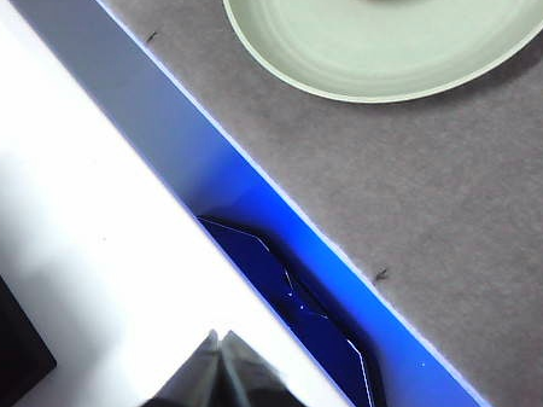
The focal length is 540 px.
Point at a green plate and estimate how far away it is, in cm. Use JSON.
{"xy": [406, 39], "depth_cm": 31.8}
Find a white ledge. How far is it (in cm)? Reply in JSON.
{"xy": [7, 232], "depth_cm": 38.0}
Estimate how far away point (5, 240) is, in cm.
38.0
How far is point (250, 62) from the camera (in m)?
0.35
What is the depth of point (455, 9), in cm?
31.2
